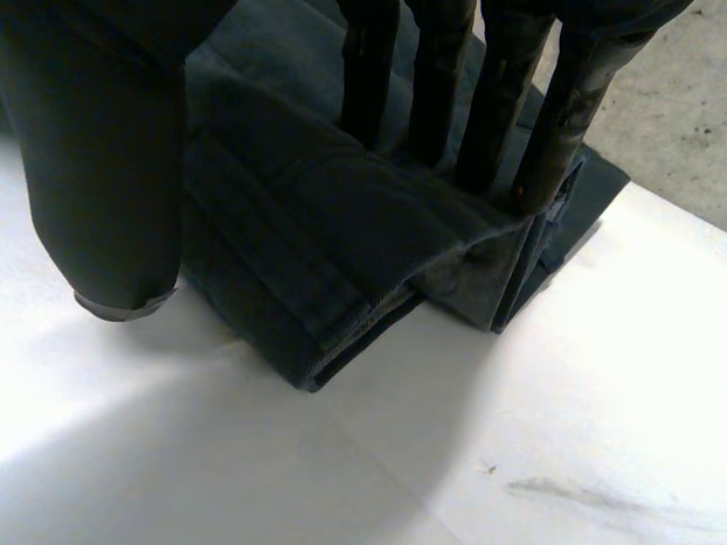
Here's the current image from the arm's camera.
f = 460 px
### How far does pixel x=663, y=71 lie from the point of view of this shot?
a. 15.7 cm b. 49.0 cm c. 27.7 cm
b. 49.0 cm

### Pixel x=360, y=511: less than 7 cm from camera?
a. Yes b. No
b. No

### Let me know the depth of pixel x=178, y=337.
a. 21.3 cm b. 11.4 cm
b. 11.4 cm

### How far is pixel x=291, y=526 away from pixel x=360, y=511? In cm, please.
1.5 cm.

